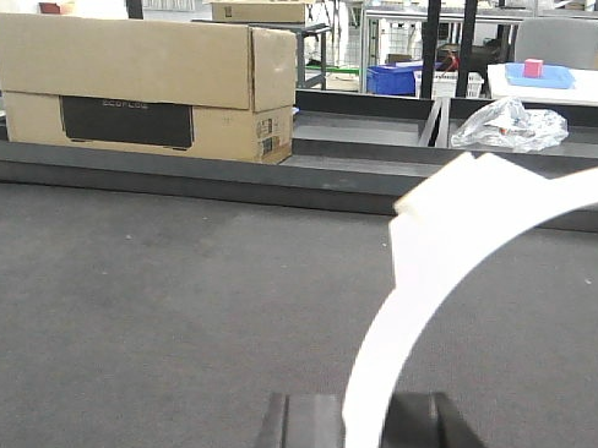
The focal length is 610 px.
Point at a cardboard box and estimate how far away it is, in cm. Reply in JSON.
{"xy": [205, 91], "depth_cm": 102.5}
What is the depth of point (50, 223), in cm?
103.5
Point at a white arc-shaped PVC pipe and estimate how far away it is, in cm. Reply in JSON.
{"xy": [461, 214], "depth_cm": 12.1}
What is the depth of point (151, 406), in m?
0.64
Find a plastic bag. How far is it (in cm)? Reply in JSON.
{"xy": [501, 123], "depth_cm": 167.5}
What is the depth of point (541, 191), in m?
0.11
